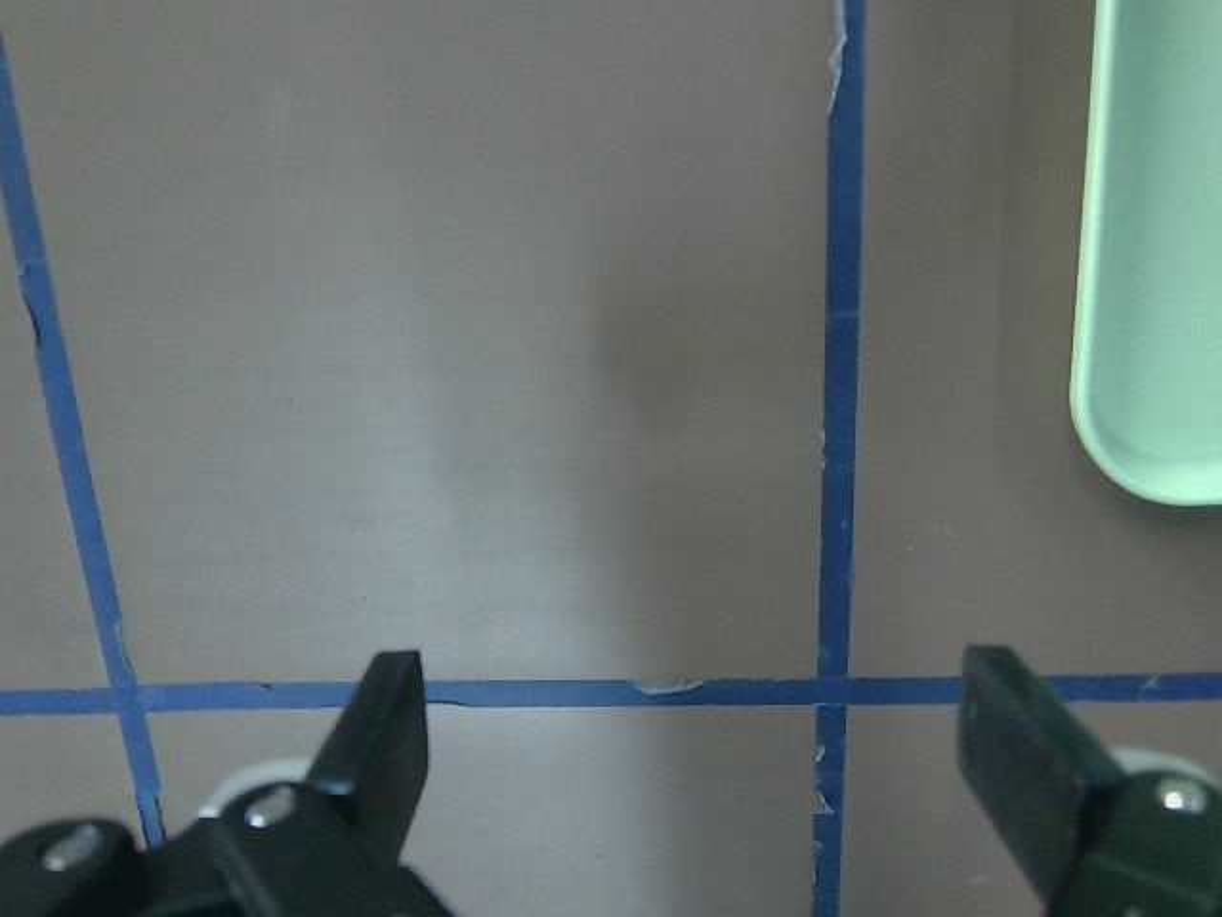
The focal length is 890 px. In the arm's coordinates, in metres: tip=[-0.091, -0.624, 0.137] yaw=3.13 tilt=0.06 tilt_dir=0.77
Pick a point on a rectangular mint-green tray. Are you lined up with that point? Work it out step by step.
Rectangular mint-green tray: pixel (1148, 333)
Going straight down, the gripper lands at: (689, 488)
Error right in the image: about 0.127 m
Error up in the image: about 0.046 m
Image right, in the arm's axes = (cos(yaw), sin(yaw)) = (cos(3.13), sin(3.13)) = (-1.000, 0.012)
Image up, in the arm's axes = (-sin(yaw), cos(yaw)) = (-0.012, -1.000)
Move = error right * image right + error up * image up = 0.127 * (-1.000, 0.012) + 0.046 * (-0.012, -1.000) = (-0.128, -0.044) m
Target = tip + move = (-0.091, -0.624) + (-0.128, -0.044) = (-0.219, -0.668) m
Distance to move = sqrt((-0.128)^2 + (-0.044)^2) = 0.135 m
Lined up (within 0.02 m)? 0.135 >= 0.02, so no
